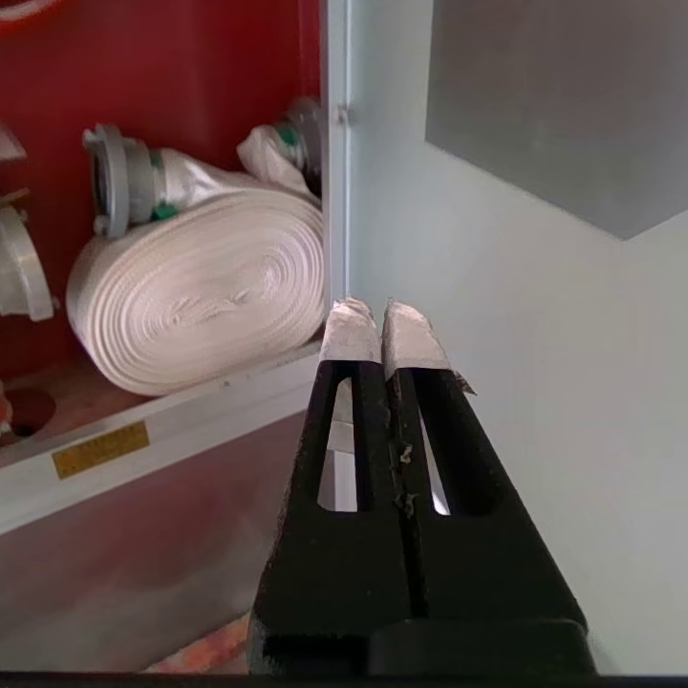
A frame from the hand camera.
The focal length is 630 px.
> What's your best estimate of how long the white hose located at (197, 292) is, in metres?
Somewhere around 0.265 metres.
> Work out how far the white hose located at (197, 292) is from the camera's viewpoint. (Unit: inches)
Maybe 25.1 inches.
